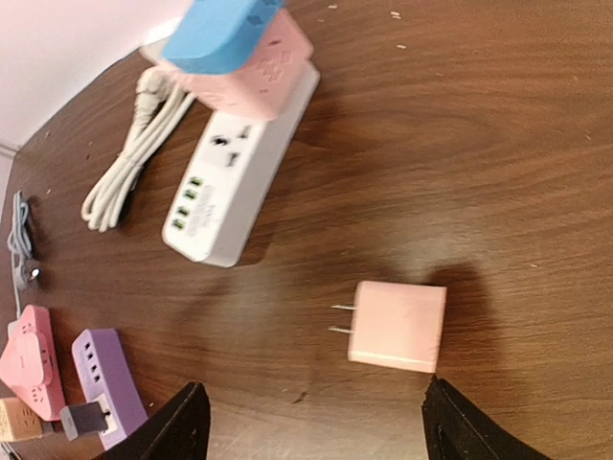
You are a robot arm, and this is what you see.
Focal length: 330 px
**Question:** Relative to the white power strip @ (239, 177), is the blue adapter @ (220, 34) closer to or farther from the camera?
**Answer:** closer

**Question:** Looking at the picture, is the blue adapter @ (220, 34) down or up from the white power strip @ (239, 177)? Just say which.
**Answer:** up

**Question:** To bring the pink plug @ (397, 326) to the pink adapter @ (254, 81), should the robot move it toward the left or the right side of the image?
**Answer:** left

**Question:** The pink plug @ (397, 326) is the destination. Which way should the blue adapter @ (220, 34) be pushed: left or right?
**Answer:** right

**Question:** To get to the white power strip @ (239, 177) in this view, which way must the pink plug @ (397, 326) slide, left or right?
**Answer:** left

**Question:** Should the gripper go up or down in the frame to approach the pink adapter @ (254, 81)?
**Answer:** up

